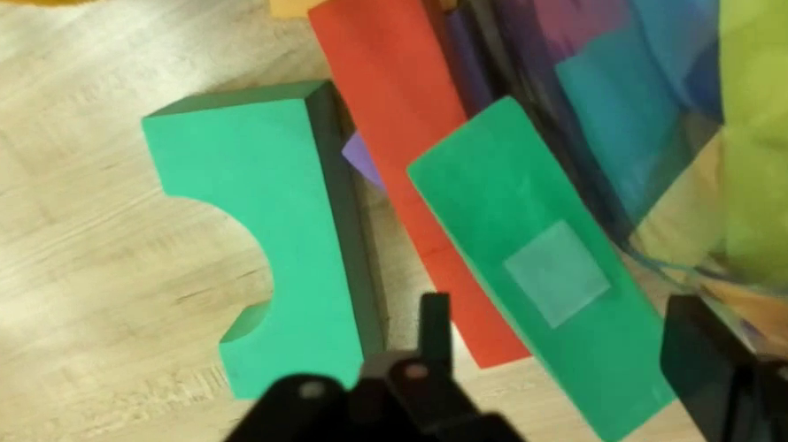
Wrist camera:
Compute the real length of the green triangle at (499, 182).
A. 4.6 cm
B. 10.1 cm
B
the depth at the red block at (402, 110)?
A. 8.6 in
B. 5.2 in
A
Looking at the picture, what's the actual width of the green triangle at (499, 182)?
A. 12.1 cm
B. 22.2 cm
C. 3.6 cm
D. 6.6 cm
C
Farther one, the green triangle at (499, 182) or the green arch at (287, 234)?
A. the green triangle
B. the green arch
B
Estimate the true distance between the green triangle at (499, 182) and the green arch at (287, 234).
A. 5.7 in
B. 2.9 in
A
